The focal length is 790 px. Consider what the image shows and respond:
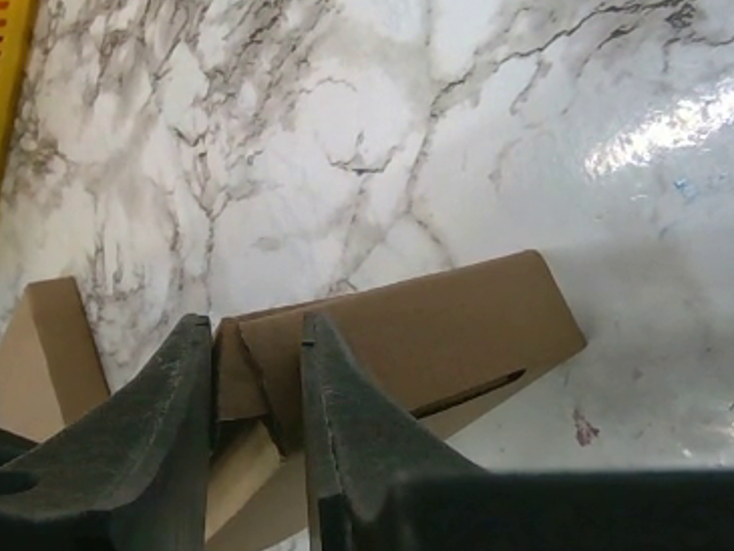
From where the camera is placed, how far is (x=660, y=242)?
0.168 metres

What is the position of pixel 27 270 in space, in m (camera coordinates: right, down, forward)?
(-0.258, -0.004, 0.577)

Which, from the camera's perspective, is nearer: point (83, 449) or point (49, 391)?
point (83, 449)

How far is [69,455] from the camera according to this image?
83mm

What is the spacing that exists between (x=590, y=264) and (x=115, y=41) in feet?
0.888

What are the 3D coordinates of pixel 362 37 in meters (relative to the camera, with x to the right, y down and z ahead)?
(-0.001, -0.069, 0.226)

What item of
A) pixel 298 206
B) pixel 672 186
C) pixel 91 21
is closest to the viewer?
pixel 672 186

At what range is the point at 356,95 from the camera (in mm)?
233

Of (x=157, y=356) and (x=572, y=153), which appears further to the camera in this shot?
(x=572, y=153)

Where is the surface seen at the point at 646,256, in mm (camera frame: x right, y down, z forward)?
(58, -4, 171)

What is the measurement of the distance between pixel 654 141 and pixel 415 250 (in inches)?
3.18

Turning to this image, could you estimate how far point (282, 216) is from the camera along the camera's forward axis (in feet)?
0.917

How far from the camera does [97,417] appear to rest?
0.095m

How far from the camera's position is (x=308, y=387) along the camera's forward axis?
109 mm

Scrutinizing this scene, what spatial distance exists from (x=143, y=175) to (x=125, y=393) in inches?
11.14

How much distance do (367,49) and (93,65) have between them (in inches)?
8.80

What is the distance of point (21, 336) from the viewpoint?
50.1 centimetres

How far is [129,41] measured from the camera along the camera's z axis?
13.81 inches

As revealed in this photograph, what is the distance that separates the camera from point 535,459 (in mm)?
210

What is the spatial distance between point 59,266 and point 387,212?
344 millimetres

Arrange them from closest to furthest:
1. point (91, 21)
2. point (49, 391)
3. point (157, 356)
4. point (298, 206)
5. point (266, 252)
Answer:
point (157, 356)
point (298, 206)
point (266, 252)
point (91, 21)
point (49, 391)

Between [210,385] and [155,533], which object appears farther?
[210,385]

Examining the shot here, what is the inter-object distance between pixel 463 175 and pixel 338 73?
58 millimetres
